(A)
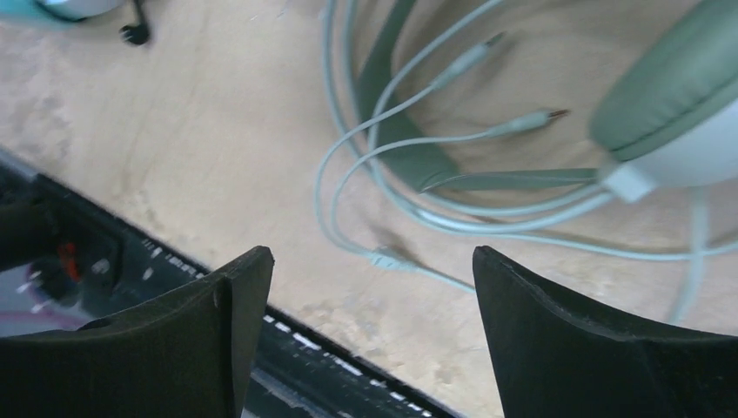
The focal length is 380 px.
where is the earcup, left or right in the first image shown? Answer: right
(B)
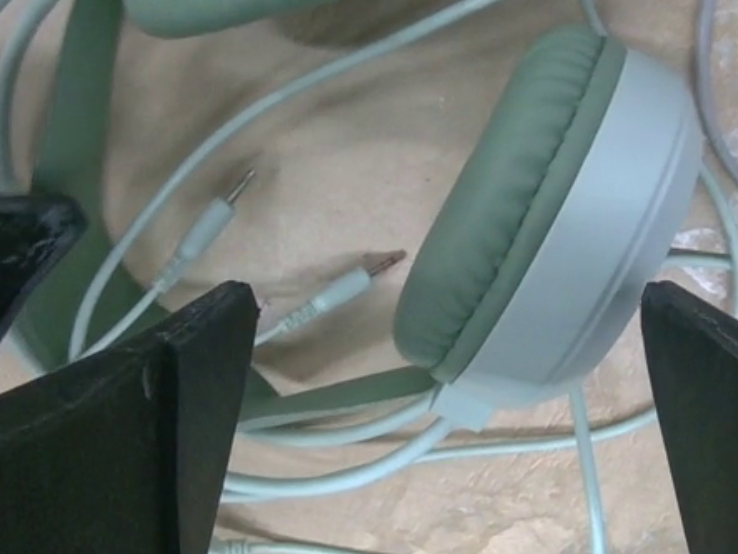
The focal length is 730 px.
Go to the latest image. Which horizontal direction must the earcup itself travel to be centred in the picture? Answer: left
